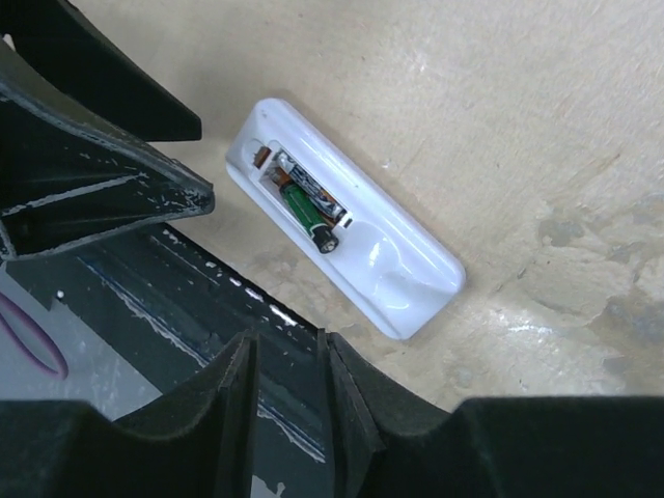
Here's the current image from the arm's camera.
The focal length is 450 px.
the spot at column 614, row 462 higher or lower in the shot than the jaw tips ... lower
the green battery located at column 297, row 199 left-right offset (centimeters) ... right: 0.3
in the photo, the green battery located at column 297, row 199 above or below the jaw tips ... above
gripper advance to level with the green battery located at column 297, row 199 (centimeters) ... 8.5
